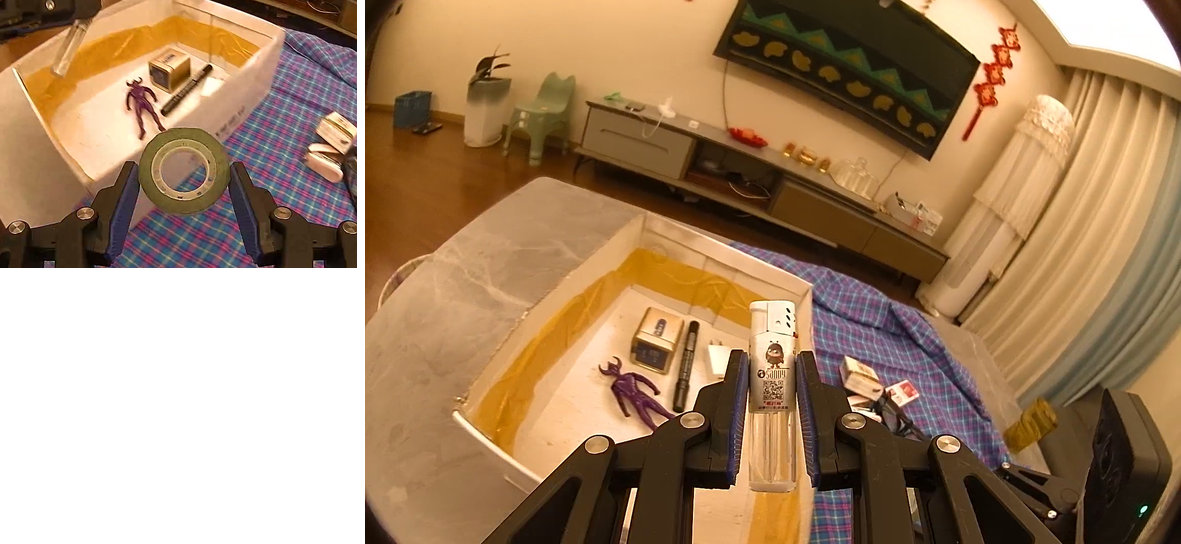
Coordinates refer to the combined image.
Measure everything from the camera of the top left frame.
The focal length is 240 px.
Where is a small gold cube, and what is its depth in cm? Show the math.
Location: (169, 73)
Opposite edges: (153, 84), (187, 54)
Size in the image = √((187 − 153)² + (84 − 54)²) = 45 px
True size ≈ 7.3 cm
Distance = focal length × true size ÷ size in the image = 240 × 7.3 ÷ 45 = 38.9 cm
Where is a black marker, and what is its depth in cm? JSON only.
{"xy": [187, 88], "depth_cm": 37.2}
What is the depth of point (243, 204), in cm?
8.6
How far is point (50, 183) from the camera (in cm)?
26.9
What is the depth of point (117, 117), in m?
0.350
